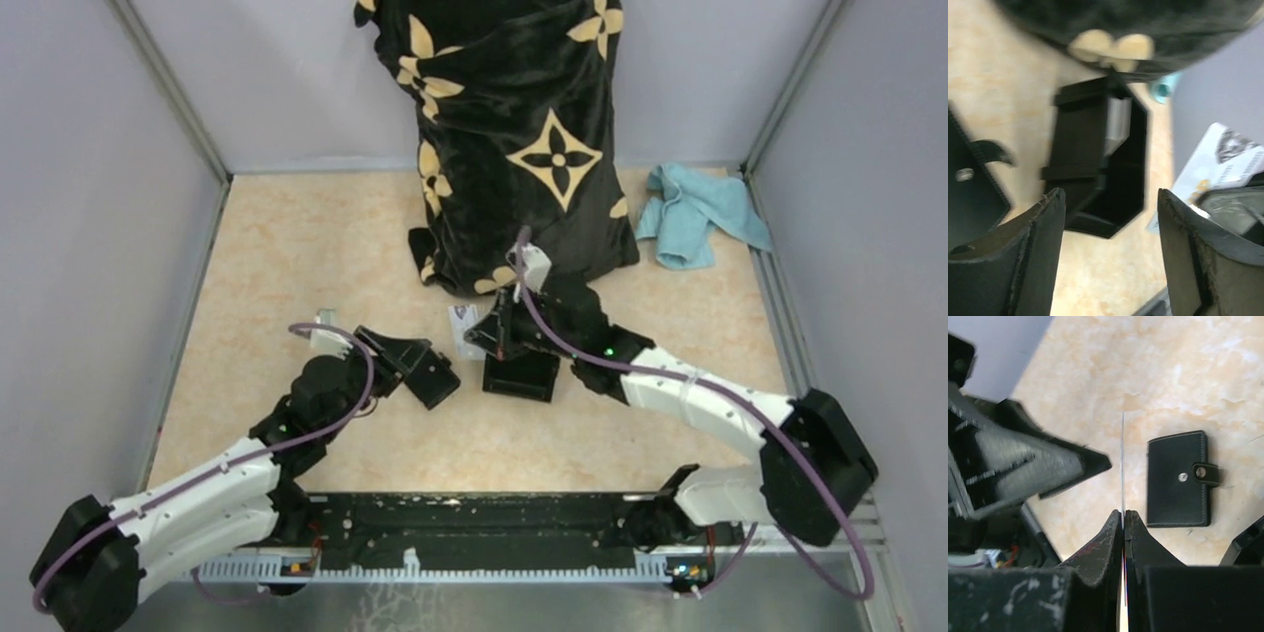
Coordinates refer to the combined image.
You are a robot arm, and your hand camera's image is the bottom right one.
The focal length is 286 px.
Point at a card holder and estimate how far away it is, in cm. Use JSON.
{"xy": [1177, 481], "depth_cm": 30.9}
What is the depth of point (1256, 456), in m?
0.284
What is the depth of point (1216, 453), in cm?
31.0
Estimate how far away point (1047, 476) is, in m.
0.186
